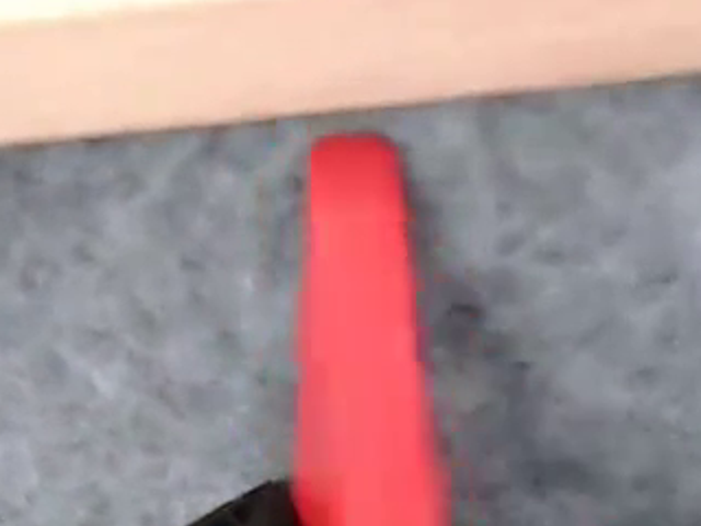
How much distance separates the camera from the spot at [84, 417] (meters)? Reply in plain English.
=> The spot at [84, 417] lies at roughly 0.117 m from the camera.
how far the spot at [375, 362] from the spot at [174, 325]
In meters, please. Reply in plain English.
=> A straight line from the spot at [375, 362] to the spot at [174, 325] would be 0.027 m long.
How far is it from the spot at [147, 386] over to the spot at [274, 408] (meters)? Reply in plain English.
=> A straight line from the spot at [147, 386] to the spot at [274, 408] would be 0.015 m long.
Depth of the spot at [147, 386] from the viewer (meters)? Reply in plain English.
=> The spot at [147, 386] appears at a camera distance of 0.114 m.
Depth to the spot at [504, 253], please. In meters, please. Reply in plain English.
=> The spot at [504, 253] appears at a camera distance of 0.101 m.
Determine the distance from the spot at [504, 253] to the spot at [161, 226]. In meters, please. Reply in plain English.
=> The distance from the spot at [504, 253] to the spot at [161, 226] is 0.036 m.
